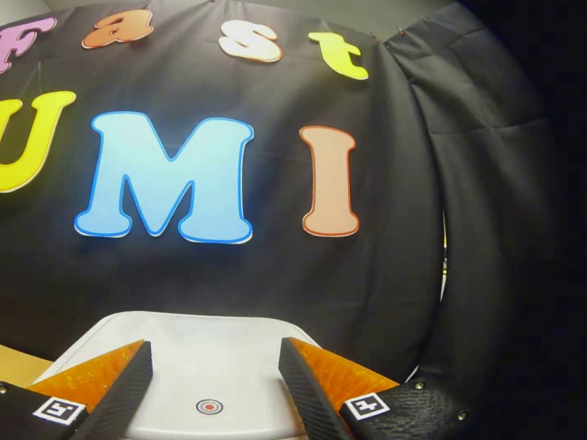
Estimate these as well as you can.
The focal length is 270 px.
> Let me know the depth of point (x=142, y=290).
0.416 m
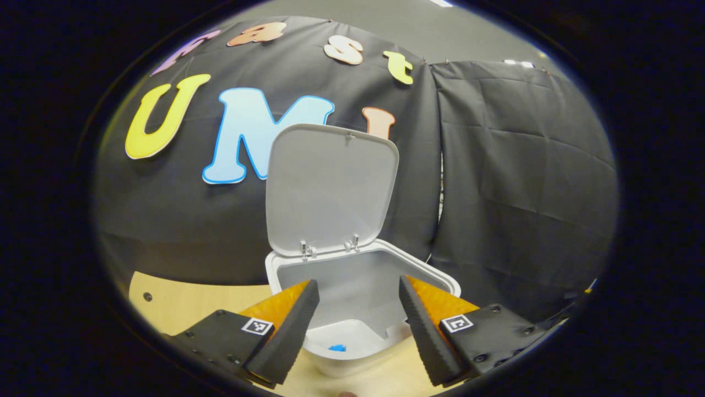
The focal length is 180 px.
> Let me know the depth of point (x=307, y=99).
0.473 m
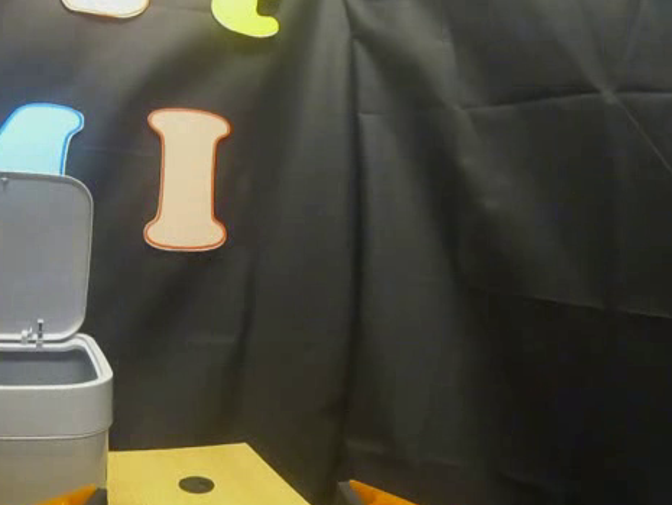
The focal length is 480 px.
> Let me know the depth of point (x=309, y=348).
0.919 m
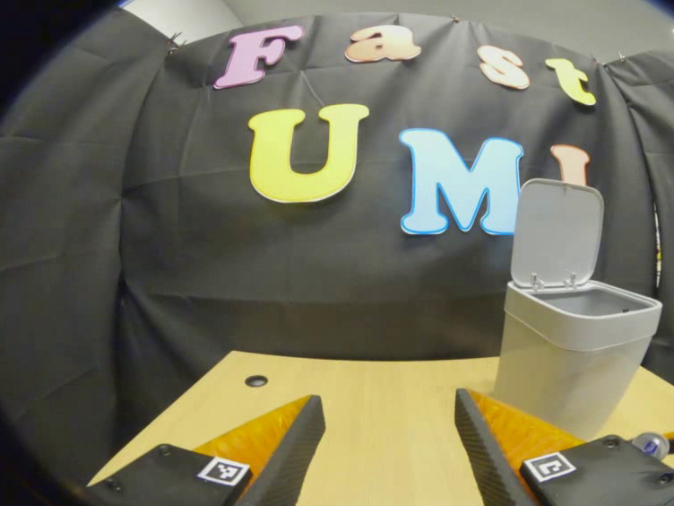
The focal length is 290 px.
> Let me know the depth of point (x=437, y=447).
0.373 m
